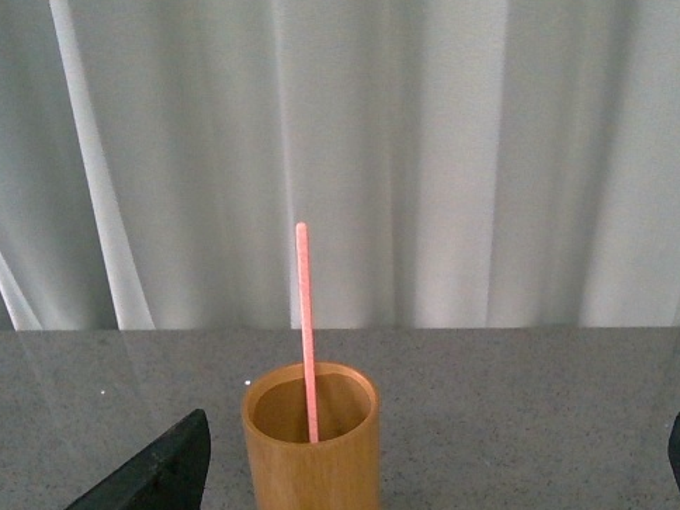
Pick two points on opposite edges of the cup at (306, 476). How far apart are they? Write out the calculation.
Actual span: about 7.7 cm
Endpoints: (252, 476), (378, 476)
Span in the image = 378 - 252 = 126 px
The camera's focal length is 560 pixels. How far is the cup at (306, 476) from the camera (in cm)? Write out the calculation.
Distance = focal length * actual span / span in the image = 560 * 7.7 / 126 = 34.2 cm
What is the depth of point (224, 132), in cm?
57.3
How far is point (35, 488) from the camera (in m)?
0.451
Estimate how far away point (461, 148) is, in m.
0.543
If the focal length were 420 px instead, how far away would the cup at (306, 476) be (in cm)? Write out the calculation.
Distance = focal length * actual span / span in the image = 420 * 7.7 / 126 = 25.7 cm
